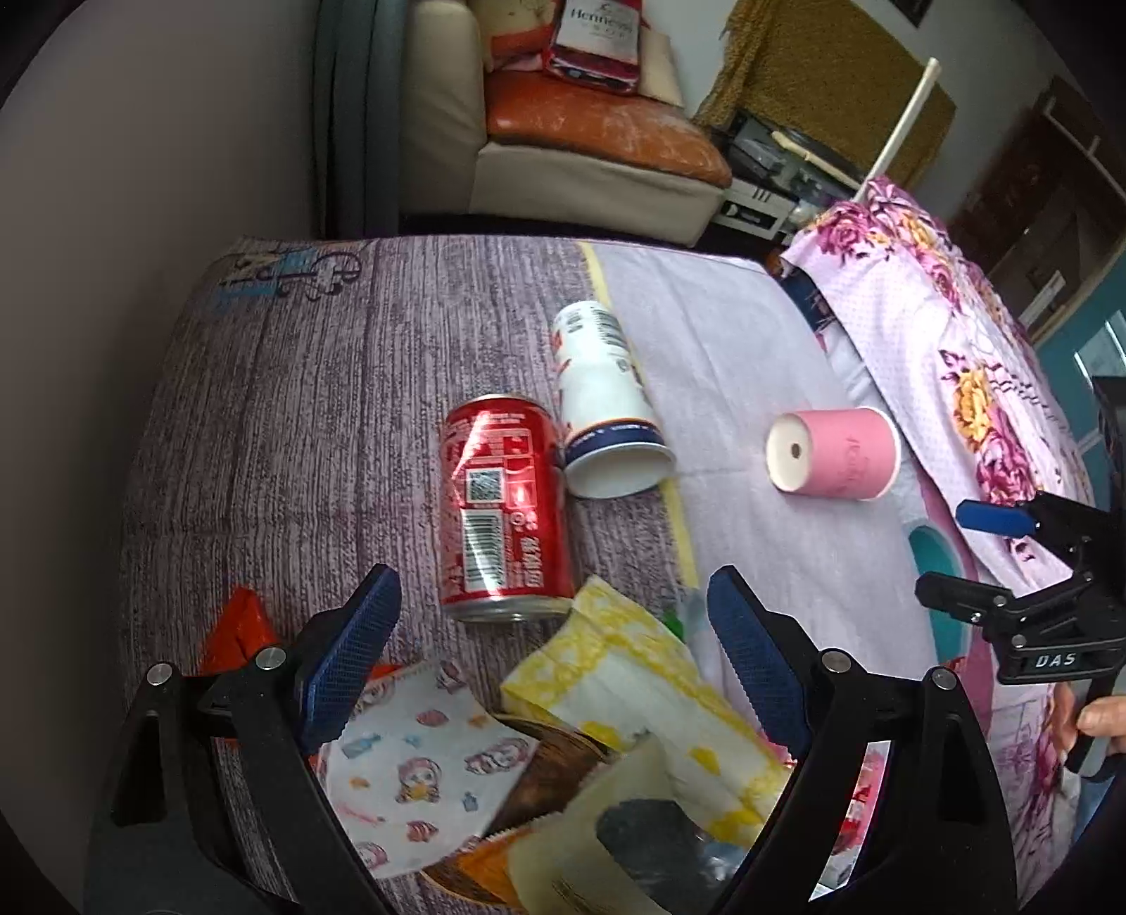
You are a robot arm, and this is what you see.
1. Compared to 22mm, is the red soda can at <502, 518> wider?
Yes.
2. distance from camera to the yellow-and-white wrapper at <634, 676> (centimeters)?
About 15.2cm.
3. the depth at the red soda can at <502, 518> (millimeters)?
Looks like 170mm.
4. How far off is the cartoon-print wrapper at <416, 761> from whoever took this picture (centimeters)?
The depth is 12.7cm.
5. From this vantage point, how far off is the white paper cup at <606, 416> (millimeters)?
Somewhere near 204mm.
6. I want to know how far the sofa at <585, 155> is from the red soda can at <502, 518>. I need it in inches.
That's roughly 37.1in.
